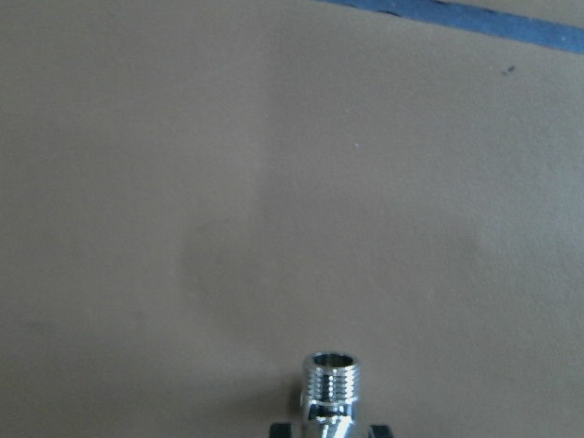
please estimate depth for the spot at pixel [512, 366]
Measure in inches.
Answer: 7.0 inches
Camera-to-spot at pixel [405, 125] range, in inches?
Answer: 7.1 inches
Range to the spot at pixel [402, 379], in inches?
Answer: 7.2 inches
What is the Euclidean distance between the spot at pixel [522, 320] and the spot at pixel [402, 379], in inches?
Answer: 2.1 inches
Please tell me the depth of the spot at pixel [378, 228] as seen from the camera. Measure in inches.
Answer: 7.2 inches
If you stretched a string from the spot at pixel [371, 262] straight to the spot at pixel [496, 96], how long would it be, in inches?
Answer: 3.3 inches
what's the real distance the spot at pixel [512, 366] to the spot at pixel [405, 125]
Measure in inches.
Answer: 4.3 inches
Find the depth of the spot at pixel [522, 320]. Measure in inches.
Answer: 7.0 inches
